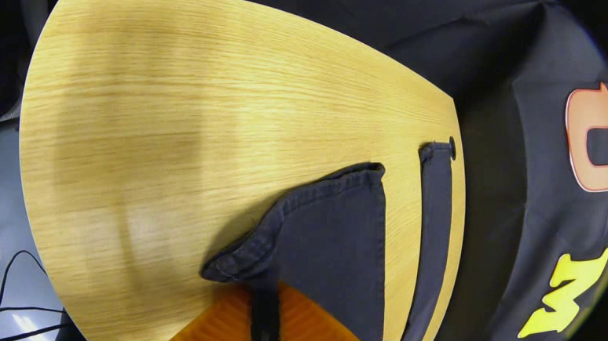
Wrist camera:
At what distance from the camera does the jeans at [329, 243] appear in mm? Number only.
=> 195
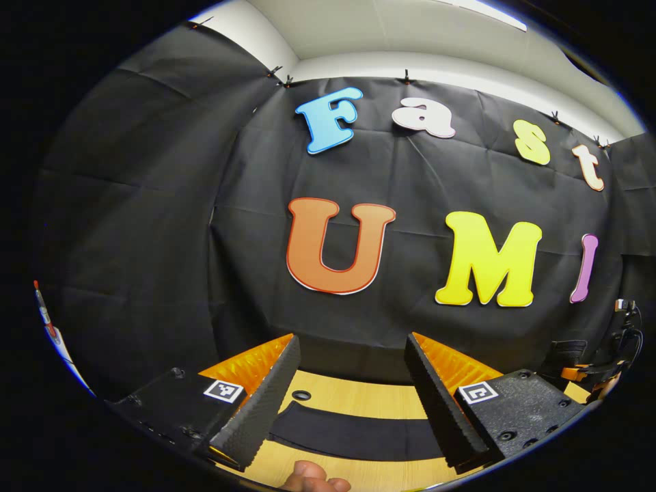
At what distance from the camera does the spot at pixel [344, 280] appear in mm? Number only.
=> 382
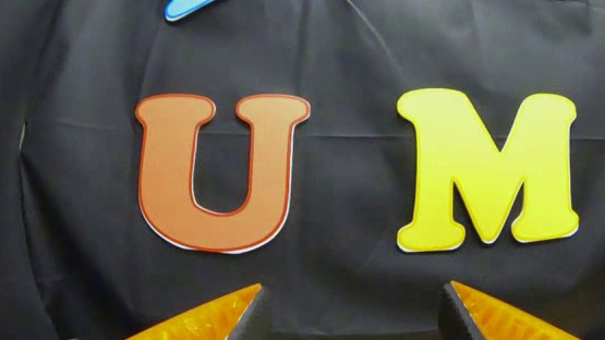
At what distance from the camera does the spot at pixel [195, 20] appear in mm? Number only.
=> 380
